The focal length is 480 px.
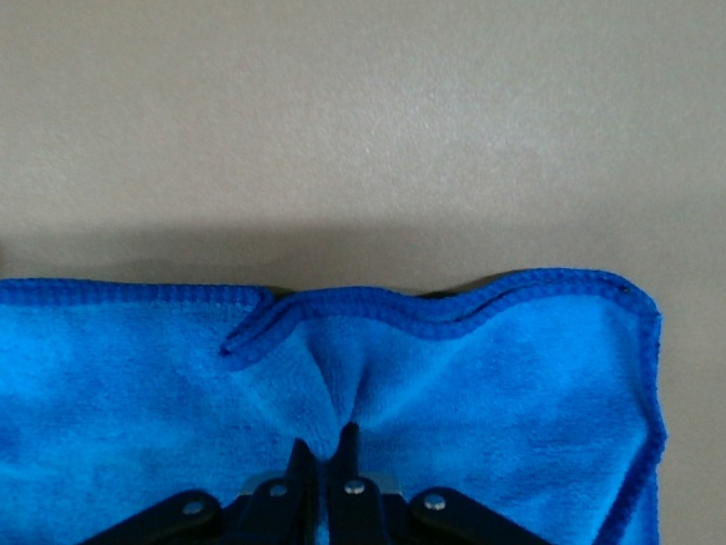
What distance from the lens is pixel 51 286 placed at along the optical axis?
0.143 meters

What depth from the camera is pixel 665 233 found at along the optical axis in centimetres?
14.8

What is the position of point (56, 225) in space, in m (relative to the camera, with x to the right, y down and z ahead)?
(-0.094, -0.014, 0.146)

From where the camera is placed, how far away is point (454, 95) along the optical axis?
14.2 cm

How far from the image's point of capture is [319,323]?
0.146 meters

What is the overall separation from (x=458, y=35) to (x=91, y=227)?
0.405ft

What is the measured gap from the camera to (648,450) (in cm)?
15.2

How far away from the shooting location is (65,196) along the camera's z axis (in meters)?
0.145

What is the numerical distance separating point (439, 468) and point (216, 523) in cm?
7.2

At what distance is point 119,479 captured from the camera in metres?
0.148

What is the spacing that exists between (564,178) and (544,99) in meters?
0.024

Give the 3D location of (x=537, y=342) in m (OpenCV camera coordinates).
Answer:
(0.054, 0.022, 0.149)

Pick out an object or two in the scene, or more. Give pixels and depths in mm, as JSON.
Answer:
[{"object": "towel", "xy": [494, 362], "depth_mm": 149}]

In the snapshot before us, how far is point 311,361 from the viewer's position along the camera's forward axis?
0.144 meters

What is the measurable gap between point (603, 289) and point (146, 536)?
13.8 centimetres
